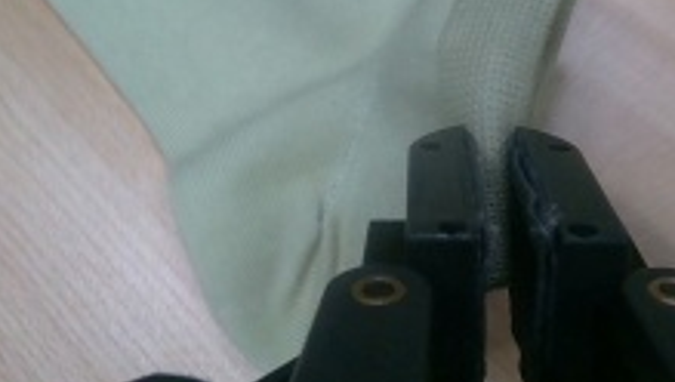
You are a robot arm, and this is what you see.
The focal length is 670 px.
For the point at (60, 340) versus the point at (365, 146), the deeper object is the point at (60, 340).
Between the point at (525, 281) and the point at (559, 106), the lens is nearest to the point at (525, 281).
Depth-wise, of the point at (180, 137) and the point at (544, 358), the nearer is the point at (544, 358).
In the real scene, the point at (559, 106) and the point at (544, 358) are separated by 69 millimeters, point to point.
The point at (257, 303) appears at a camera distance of 108 millimeters.
